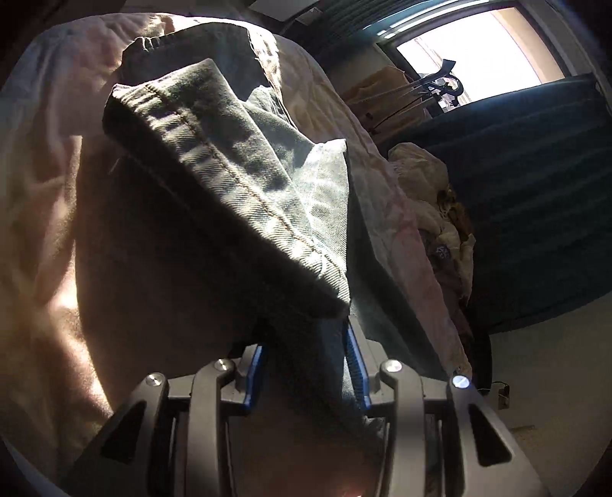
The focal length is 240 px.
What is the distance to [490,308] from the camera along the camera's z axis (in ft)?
4.631

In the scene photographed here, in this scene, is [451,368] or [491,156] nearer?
[451,368]

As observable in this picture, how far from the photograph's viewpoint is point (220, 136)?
0.094m

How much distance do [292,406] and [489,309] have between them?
196.0cm

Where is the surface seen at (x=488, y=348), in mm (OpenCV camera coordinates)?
(1443, 696, 1328)

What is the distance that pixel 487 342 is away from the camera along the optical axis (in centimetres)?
138.1

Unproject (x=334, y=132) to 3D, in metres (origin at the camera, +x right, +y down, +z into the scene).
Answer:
(0.048, -0.216, 0.353)

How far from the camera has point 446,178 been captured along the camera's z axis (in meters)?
1.106

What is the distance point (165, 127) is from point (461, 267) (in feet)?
4.048

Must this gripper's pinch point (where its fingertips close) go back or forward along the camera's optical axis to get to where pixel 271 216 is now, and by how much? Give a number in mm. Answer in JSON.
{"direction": "back", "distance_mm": 30}

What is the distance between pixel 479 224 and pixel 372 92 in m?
1.059

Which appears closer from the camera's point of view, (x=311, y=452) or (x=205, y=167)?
(x=205, y=167)

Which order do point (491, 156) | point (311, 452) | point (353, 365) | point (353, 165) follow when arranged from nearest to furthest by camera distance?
point (353, 365), point (311, 452), point (353, 165), point (491, 156)

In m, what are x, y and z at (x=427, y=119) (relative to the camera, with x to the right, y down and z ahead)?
(0.729, -0.847, 1.073)

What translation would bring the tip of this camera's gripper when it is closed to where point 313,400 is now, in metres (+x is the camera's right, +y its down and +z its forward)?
(0.008, 0.090, 0.053)

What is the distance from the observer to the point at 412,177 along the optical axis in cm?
90.8

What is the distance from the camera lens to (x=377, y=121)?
3.590 ft

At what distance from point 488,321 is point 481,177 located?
1187mm

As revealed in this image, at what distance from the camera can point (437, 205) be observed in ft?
3.408

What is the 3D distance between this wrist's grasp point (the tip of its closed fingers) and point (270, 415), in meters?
0.091

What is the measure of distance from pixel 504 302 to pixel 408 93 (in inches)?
64.07

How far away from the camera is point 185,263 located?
138 millimetres

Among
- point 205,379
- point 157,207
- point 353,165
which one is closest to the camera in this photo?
point 205,379

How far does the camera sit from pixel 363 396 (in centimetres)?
7.0

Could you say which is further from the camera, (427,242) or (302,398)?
(427,242)

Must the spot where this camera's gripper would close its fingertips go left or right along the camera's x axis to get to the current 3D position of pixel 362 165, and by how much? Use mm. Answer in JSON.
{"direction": "right", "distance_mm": 108}

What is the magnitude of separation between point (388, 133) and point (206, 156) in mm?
1388
